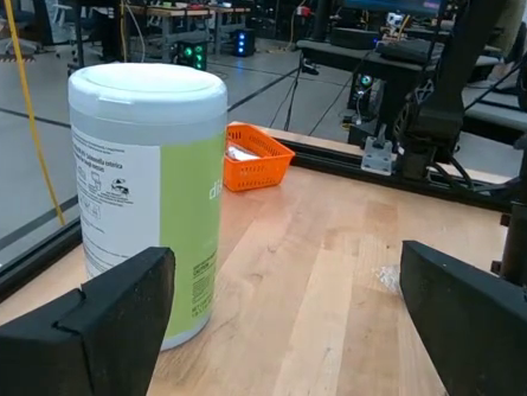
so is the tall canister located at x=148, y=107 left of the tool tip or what yes
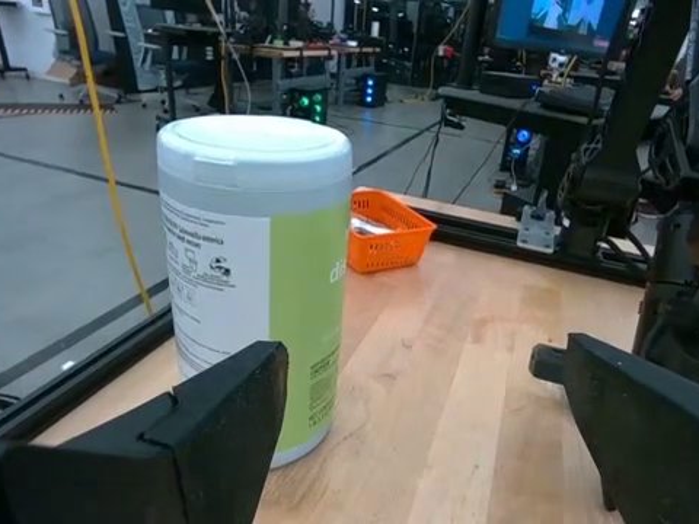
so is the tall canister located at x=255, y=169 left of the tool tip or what yes
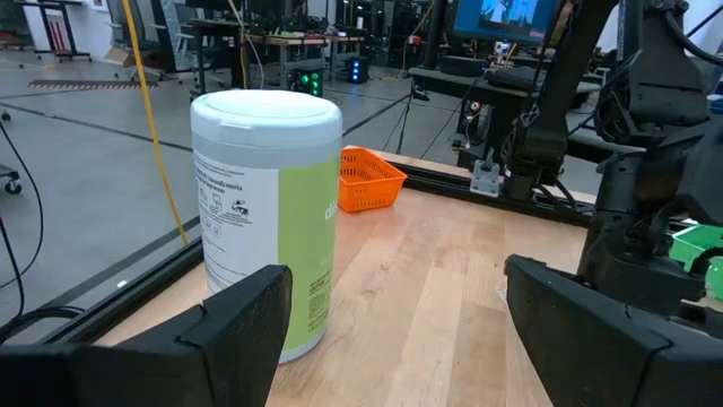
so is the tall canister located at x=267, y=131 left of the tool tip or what yes
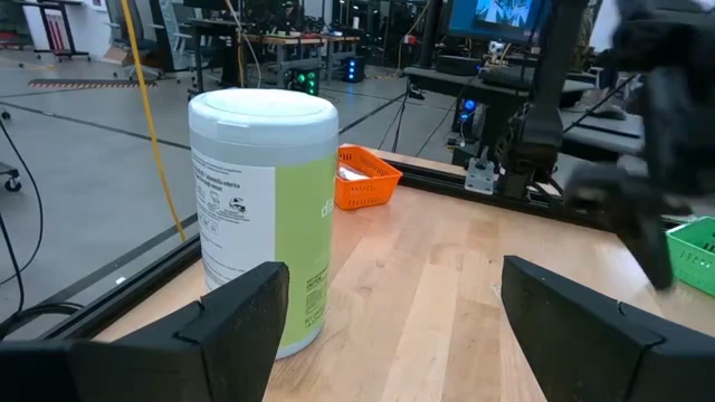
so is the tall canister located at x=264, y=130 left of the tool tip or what yes
